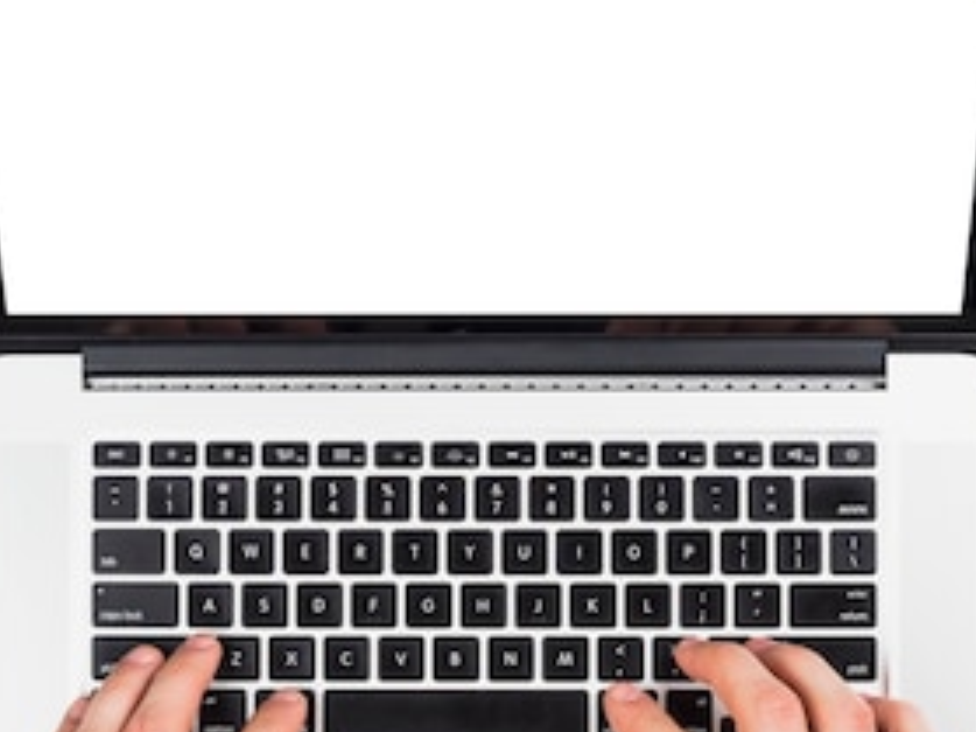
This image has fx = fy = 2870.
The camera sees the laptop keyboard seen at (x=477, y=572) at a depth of 98.0 cm.
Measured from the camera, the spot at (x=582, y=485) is 98.4 cm away.
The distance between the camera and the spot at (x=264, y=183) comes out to 96.1 cm.
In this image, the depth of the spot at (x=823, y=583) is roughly 98.0 cm.
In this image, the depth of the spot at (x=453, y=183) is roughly 96.1 cm.
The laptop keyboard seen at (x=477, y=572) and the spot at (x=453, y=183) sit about 13.2 cm from each other.
